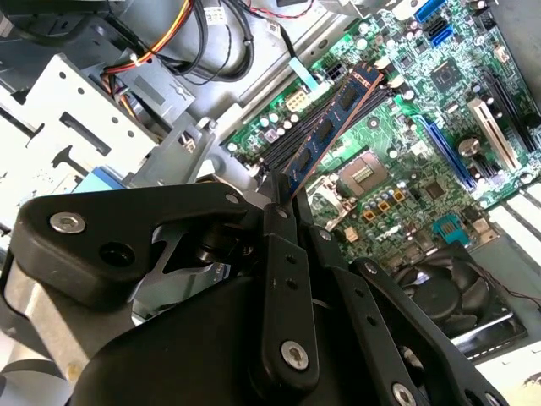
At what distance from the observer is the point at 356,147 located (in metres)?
0.331

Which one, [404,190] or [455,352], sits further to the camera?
[404,190]

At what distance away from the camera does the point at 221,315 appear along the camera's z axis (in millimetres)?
72

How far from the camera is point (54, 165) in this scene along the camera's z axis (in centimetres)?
19.0

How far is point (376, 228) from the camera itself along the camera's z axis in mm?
382

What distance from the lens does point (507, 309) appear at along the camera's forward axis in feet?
0.828

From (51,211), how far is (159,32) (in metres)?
0.270

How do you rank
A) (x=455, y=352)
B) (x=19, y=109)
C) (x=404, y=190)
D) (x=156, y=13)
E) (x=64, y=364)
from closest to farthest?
(x=64, y=364)
(x=455, y=352)
(x=19, y=109)
(x=156, y=13)
(x=404, y=190)

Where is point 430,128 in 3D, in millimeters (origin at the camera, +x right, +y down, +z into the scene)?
(150, -68, 310)

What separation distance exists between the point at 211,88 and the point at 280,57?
0.071m

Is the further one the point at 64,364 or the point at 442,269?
the point at 442,269

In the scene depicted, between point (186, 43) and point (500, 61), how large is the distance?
0.897 feet

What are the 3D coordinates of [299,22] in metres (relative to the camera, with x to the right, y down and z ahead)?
(0.026, -0.156, 0.288)

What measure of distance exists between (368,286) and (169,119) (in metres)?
0.229

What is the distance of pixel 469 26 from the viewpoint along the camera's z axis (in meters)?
0.274

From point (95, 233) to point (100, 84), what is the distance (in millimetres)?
248

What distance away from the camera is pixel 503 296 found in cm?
27.1

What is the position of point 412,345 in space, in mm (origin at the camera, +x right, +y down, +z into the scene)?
(39, 39, 90)

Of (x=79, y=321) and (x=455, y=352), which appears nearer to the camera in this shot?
(x=79, y=321)

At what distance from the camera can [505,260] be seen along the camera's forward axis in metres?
0.312

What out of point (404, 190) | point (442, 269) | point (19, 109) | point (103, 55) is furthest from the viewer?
point (404, 190)

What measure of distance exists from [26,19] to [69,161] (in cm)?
7.5

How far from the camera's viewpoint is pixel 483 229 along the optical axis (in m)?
0.350
